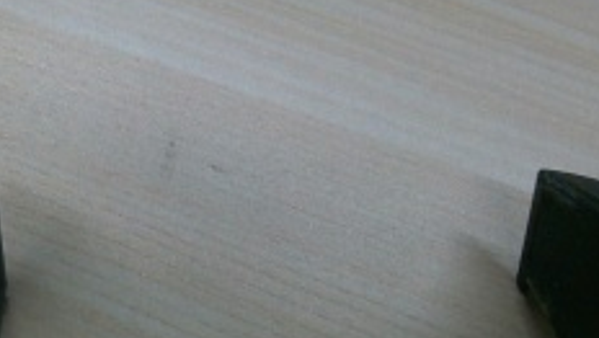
### What's the depth of pixel (x=81, y=298) in this frame? A rough figure will do.
10 cm

### What's the straight distance from pixel (x=81, y=298) over to pixel (x=114, y=47)? A rough figure will do.
5 cm

### Along the viewing direction, how far away is pixel (x=114, y=47)? A rough figure will do.
12 cm

### is the camera less than 5 cm away from pixel (x=174, y=135)
(yes/no)
no

### Depth of pixel (x=197, y=73) from the viewer? A rough figure will do.
12 cm

### Can you tell how far pixel (x=489, y=91) is from the camera? A rough figure will do.
13 cm

### Give me the range from the camera to pixel (x=267, y=140). A rough figure will do.
11 cm

